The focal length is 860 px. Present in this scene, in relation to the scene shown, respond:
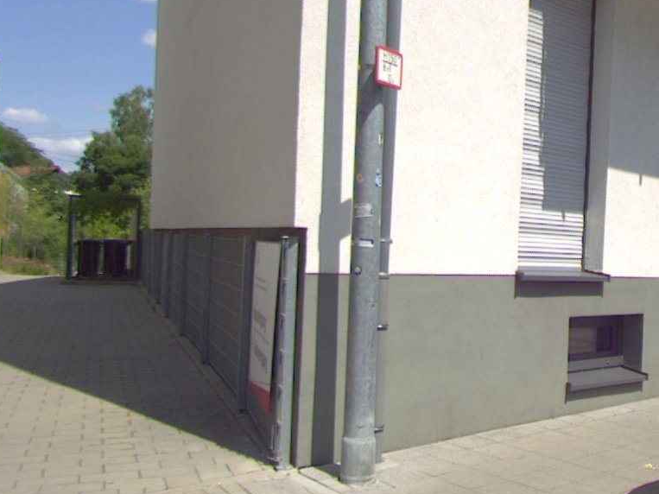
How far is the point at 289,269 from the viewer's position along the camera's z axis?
5.08 metres

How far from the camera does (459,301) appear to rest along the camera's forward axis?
5.85 meters

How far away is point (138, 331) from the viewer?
12.4 metres

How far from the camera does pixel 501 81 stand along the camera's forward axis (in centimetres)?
602

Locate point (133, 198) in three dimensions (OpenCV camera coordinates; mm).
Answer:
(-4839, -1205, 23198)

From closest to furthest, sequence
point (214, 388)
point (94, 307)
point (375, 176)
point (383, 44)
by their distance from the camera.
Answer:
point (383, 44) < point (375, 176) < point (214, 388) < point (94, 307)

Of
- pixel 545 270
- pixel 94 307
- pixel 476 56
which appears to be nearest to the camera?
pixel 476 56

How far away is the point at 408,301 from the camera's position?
18.2ft

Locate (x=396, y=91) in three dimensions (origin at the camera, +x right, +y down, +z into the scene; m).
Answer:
(0.44, -0.96, 5.51)

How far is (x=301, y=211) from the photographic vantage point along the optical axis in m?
5.08

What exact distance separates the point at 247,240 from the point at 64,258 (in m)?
17.0

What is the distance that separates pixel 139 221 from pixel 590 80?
1768cm

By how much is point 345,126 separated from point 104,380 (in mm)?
4054

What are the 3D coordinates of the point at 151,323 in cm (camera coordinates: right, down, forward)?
(-254, 109, 1334)

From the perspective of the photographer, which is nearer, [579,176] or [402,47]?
[402,47]

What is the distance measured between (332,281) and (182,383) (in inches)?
124

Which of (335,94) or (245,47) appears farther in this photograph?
(245,47)

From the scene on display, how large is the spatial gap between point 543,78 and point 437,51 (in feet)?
4.34

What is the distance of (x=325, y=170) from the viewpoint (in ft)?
17.0

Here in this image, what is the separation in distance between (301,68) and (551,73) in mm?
2590

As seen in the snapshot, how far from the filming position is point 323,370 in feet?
16.9

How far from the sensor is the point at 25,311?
50.2 feet
